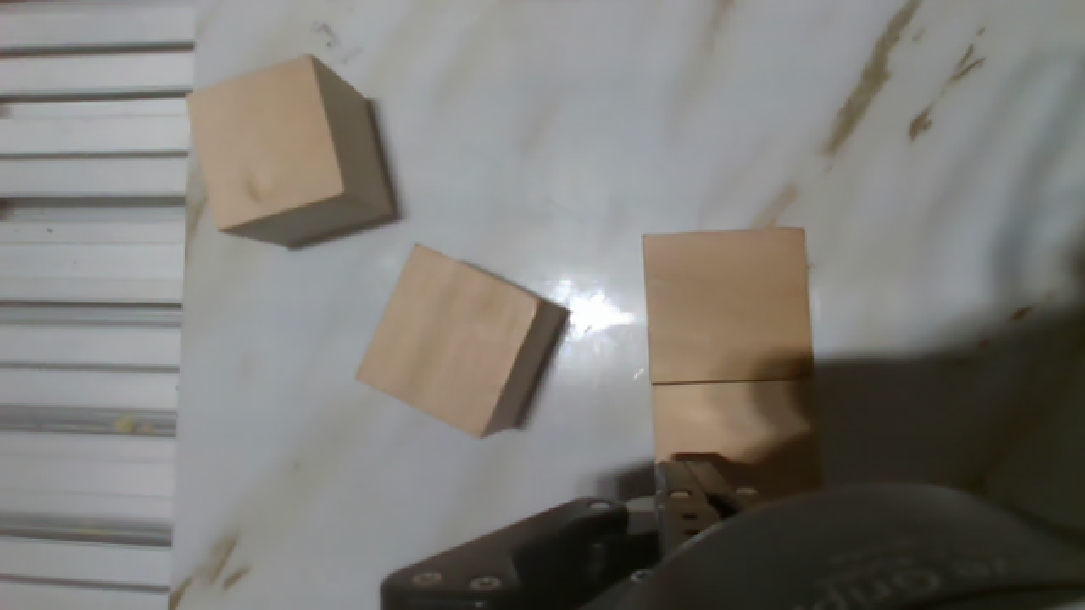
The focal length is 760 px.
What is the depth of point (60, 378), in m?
0.326
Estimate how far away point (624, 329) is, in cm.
29.3
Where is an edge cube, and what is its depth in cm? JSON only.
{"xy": [278, 151], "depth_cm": 26.2}
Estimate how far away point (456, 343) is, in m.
0.252
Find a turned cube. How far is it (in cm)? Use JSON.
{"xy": [458, 339], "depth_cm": 25.2}
